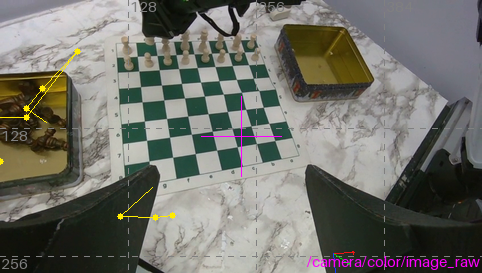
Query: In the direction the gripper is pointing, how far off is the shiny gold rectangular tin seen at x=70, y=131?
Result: 14.6 cm
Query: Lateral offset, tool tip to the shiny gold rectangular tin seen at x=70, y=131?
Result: left by 23.0 cm
